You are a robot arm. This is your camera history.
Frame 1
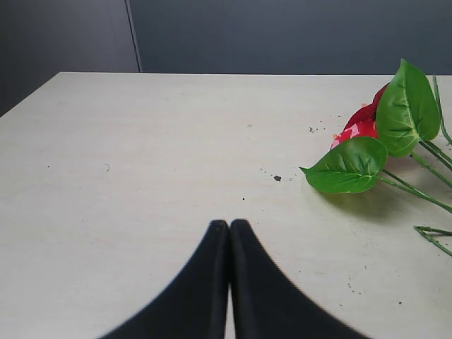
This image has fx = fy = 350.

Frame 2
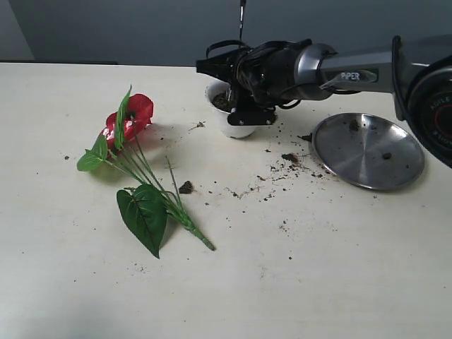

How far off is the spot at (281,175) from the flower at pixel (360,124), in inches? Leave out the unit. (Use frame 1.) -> 4.1
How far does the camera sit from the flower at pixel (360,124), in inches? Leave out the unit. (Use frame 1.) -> 15.1
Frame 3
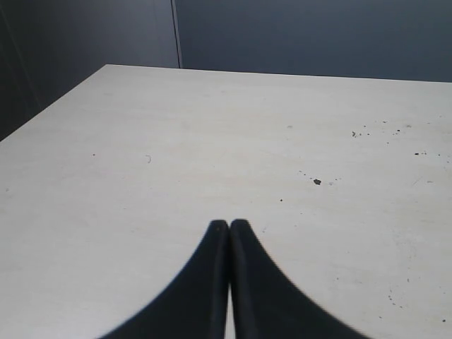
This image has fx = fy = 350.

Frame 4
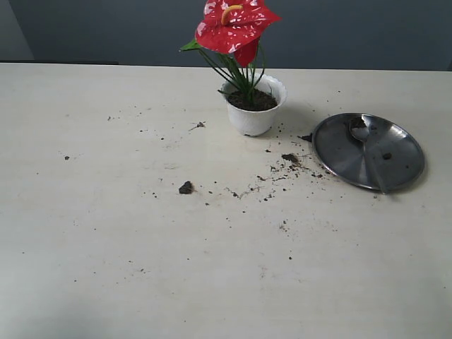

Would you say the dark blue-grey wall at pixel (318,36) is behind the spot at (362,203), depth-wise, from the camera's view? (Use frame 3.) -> yep
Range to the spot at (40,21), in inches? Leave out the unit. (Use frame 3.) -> 43.8
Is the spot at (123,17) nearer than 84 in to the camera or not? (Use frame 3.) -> yep
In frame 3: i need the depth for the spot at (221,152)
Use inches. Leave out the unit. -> 18.0
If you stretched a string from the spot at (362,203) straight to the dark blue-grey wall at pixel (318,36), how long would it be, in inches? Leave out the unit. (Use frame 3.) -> 23.8
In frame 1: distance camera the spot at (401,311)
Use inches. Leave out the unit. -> 10.7
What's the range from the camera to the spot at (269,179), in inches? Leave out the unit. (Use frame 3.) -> 16.0
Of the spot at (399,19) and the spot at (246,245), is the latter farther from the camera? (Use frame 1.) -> nope
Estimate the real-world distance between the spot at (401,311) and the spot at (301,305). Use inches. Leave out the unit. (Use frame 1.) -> 10.0
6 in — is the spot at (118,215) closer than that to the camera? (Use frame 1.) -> nope
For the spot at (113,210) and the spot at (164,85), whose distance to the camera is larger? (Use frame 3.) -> spot at (164,85)
